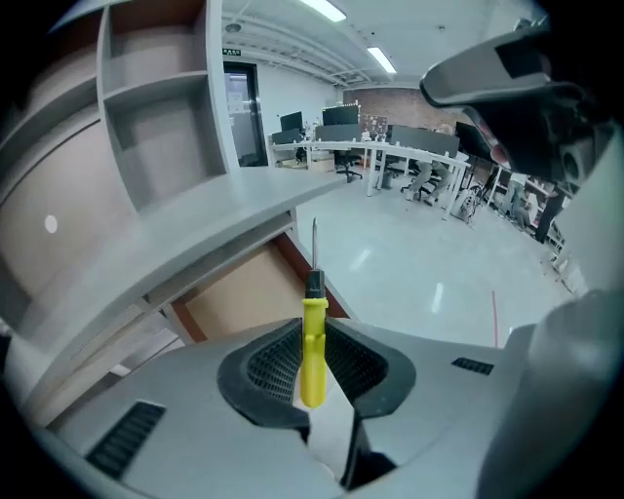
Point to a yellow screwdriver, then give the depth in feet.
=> (312, 354), 0.3 feet
